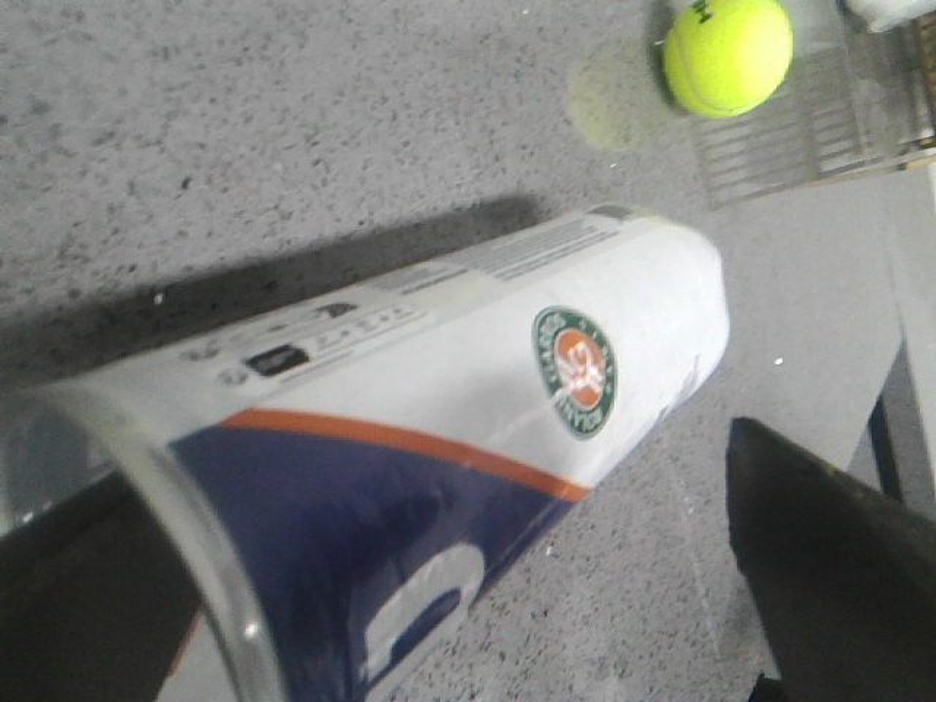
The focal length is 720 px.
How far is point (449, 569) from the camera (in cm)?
11.6
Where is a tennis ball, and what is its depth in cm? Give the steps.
Pixel: (729, 47)
Edge pixels: (664, 58), (790, 58)
Size in pixels = 790 - 664 = 126 px
Real size ~ 6.4 cm
Distance = focal length * real size / size in pixels = 720 * 6.4 / 126 = 36.6 cm
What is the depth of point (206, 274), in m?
0.171
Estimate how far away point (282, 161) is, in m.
0.192
